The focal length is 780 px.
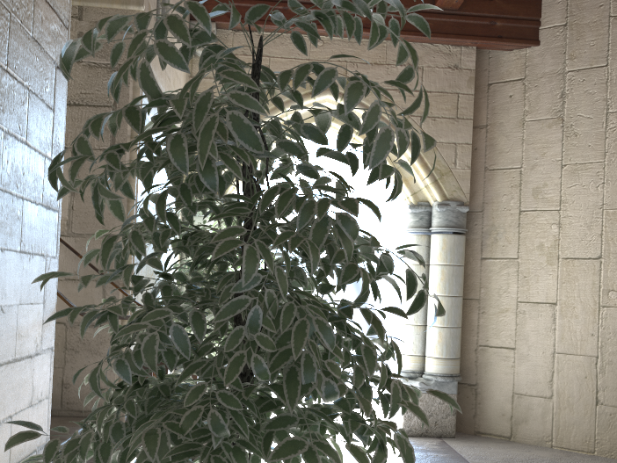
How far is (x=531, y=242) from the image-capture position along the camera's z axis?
571 cm

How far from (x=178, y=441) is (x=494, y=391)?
16.0 ft

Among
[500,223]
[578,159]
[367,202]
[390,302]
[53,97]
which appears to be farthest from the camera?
[390,302]

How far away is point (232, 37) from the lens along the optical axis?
584 centimetres

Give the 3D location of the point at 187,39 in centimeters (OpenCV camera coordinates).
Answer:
(-18, -28, 118)

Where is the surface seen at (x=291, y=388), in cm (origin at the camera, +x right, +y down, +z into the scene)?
(-3, 24, 118)

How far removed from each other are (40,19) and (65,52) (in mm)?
786

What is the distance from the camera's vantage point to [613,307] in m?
5.26

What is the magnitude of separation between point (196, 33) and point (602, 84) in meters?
4.72

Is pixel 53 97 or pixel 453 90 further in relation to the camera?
pixel 453 90

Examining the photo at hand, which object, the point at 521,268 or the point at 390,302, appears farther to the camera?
the point at 390,302

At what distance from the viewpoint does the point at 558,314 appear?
5.52 metres

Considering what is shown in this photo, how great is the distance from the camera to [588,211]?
5.46 meters

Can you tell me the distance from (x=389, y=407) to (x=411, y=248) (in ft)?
15.3

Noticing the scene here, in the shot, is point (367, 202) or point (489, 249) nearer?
point (367, 202)

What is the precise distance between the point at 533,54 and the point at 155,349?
5.28 metres

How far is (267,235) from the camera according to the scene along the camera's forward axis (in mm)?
1323

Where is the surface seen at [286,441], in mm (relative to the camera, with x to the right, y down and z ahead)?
(-35, 323, 1181)

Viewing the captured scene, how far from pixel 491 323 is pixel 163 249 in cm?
487

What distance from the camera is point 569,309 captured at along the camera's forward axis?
5.47 m

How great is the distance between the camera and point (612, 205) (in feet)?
17.5

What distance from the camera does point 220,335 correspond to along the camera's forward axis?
4.16ft

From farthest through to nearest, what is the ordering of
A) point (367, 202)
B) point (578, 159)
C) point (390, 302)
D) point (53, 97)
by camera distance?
point (390, 302), point (578, 159), point (53, 97), point (367, 202)
